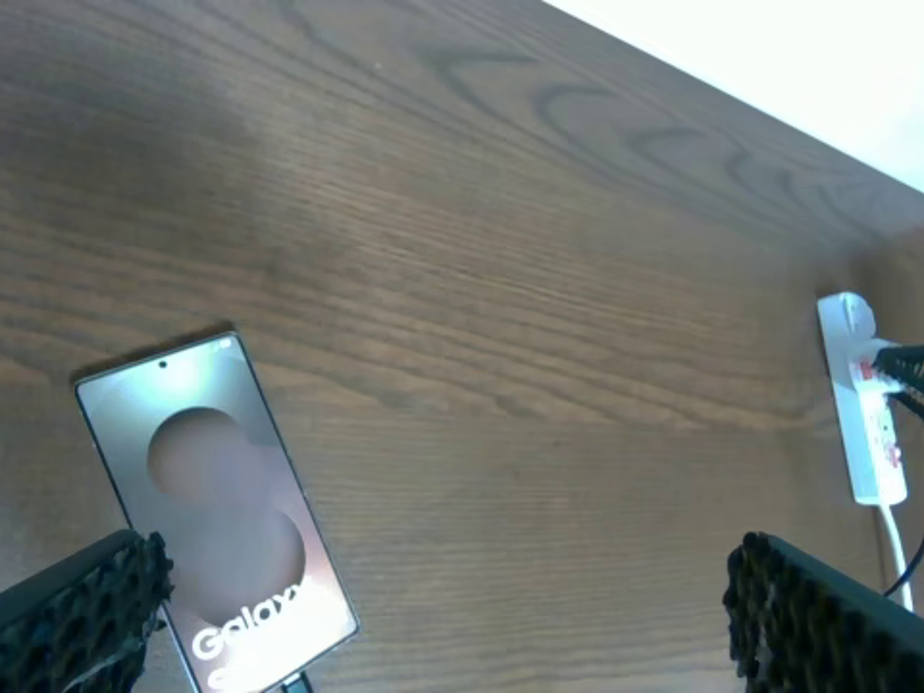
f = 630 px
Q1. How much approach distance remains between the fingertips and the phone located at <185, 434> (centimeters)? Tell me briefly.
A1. I'd say 17.1 centimeters.

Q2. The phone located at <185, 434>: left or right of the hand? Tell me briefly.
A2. Left, as far as I can tell.

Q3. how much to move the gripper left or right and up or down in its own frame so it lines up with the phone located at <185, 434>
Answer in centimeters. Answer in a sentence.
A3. It's 12.2 centimeters left and 9.1 centimeters down in the gripper's frame.

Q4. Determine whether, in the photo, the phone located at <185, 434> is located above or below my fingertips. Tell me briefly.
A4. In the photo, the phone located at <185, 434> is above the fingertips.

